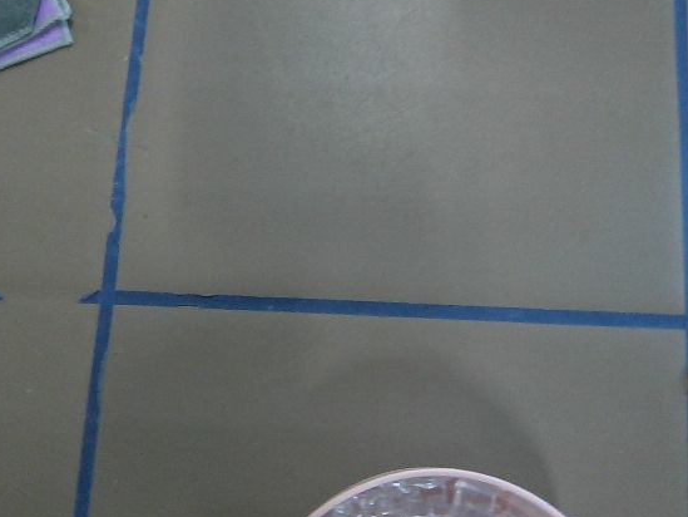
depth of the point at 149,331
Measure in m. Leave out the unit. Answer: 0.398
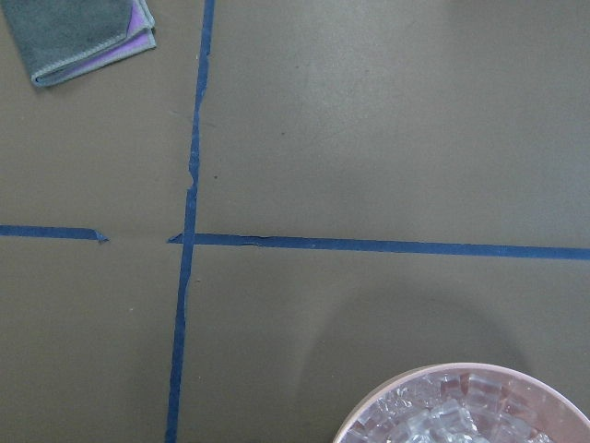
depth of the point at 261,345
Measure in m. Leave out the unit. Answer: 0.375
